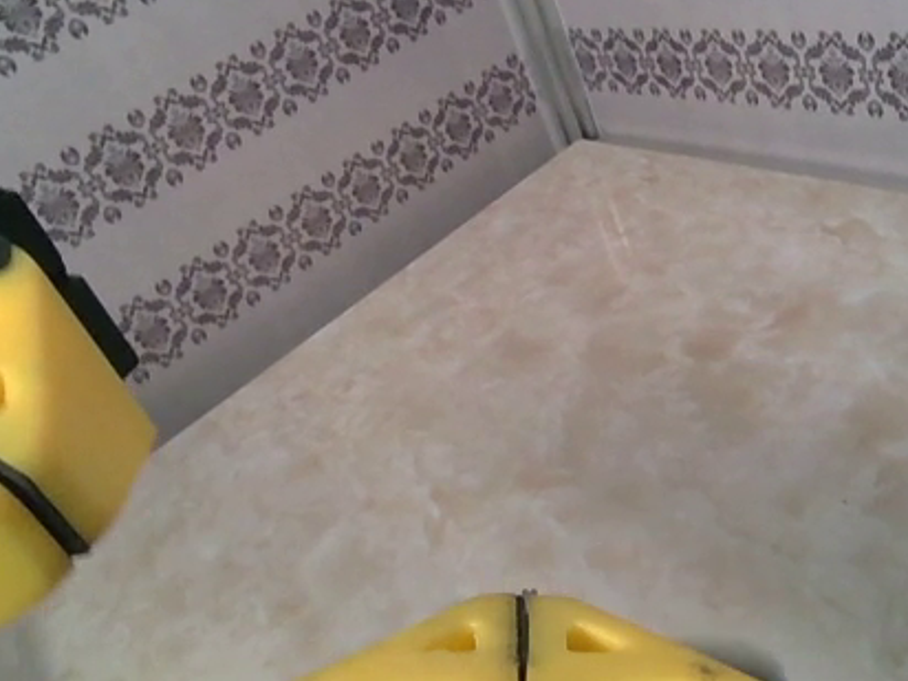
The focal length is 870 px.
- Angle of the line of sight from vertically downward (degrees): 58
